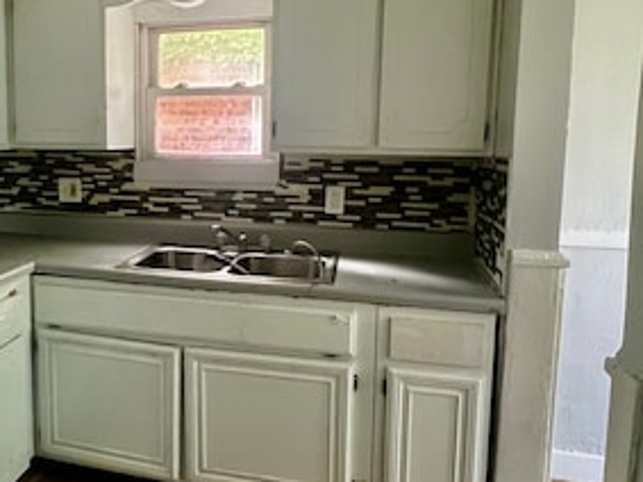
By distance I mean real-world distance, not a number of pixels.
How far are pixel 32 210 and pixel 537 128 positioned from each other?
2.12 meters

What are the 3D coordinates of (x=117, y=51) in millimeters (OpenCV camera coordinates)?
(-870, -805, 2373)

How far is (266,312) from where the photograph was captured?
205 centimetres

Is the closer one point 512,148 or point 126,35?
point 512,148

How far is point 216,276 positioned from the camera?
2.09m

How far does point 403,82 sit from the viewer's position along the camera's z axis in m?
2.19

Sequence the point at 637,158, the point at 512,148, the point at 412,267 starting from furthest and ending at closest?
the point at 412,267 → the point at 512,148 → the point at 637,158

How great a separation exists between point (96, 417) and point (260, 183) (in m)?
1.13

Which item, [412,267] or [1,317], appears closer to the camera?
[1,317]

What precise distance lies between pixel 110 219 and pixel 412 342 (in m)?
1.40

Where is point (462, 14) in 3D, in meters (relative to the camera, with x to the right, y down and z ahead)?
(0.44, -0.77, 2.13)

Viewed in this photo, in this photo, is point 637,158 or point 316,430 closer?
point 637,158

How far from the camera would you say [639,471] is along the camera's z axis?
106 centimetres

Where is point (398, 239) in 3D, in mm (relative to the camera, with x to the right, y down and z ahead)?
(267, -15, 2488)

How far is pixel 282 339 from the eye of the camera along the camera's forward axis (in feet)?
6.76

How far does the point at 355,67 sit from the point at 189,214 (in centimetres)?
94

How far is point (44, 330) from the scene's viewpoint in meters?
2.13

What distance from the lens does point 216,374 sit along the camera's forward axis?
2105 mm

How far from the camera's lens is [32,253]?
2226 millimetres

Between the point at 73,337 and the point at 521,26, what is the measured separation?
1.79m

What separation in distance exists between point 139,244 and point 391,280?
3.59ft

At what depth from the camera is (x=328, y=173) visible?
251 centimetres

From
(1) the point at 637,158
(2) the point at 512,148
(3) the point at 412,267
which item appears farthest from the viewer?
(3) the point at 412,267
